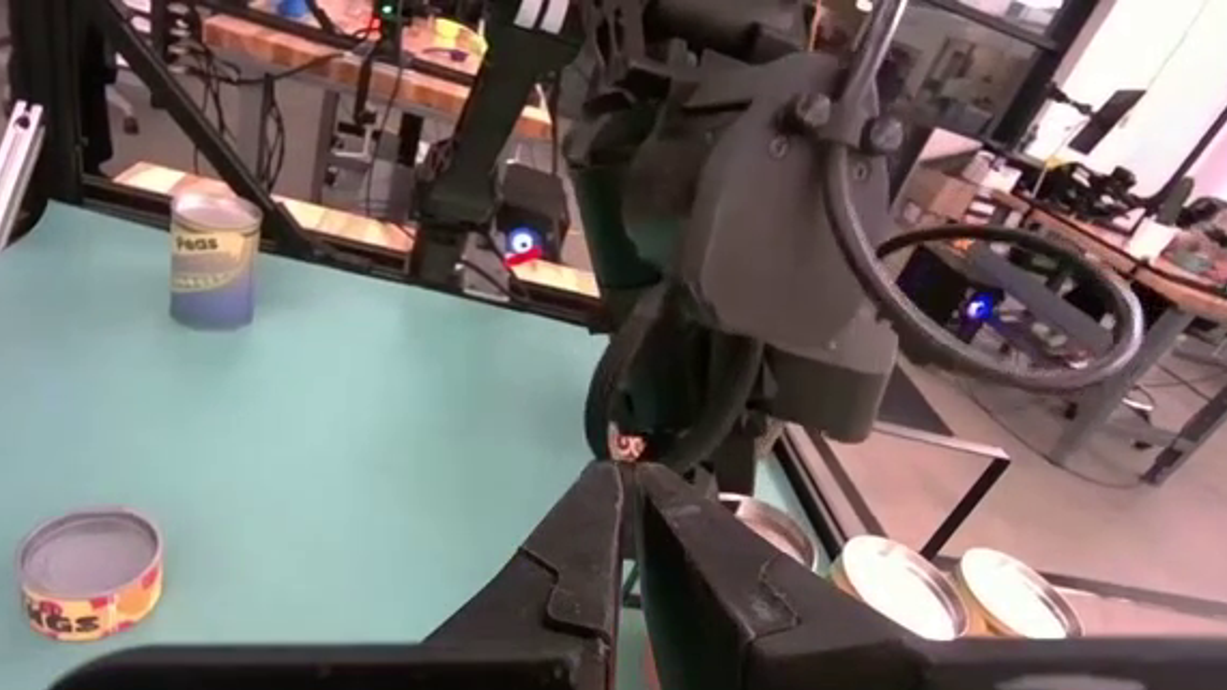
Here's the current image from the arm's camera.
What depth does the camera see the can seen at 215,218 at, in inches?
About 22.4 in
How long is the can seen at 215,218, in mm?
About 113 mm
